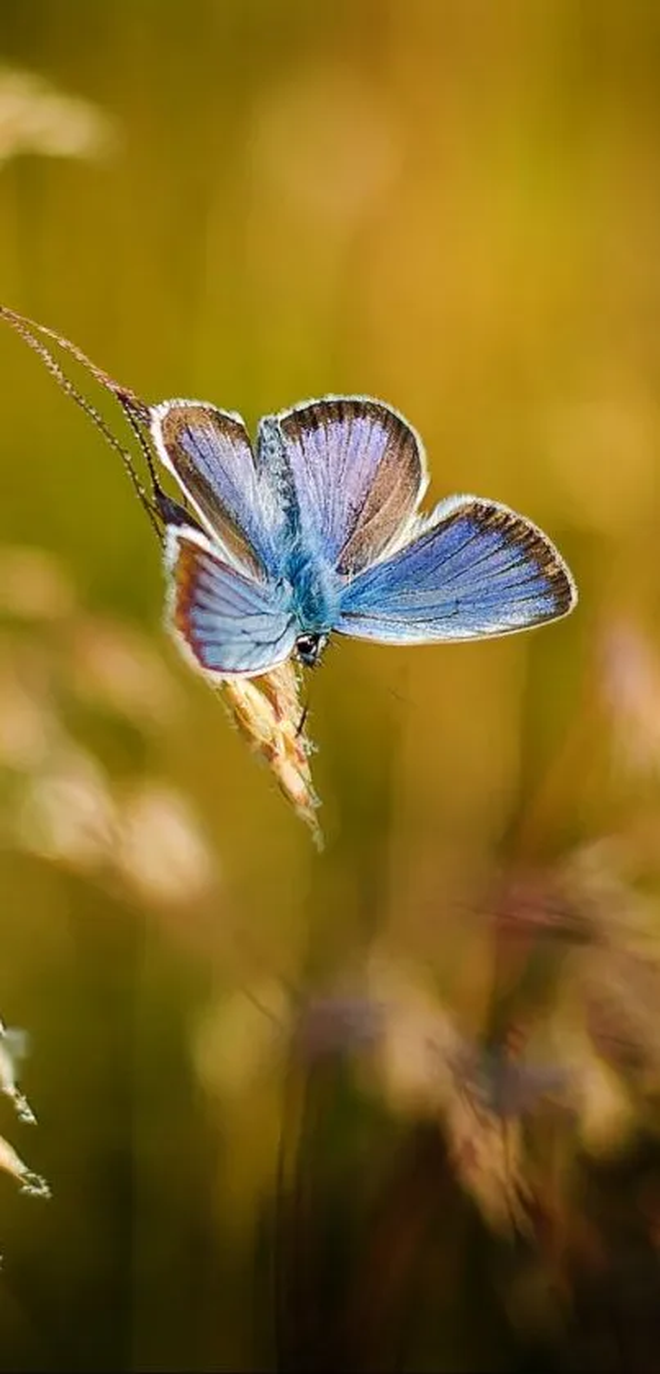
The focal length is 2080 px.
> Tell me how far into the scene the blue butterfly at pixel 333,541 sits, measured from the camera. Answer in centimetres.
Roughly 12 cm.
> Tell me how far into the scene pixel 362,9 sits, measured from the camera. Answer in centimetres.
Roughly 12 cm.
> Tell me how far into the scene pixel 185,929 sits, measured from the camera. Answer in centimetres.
Roughly 13 cm.
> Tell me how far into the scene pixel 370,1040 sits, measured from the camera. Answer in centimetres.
Roughly 14 cm.
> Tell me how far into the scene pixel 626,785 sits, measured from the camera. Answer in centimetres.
Roughly 14 cm.
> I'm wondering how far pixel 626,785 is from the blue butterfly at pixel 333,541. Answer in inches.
About 1 in.
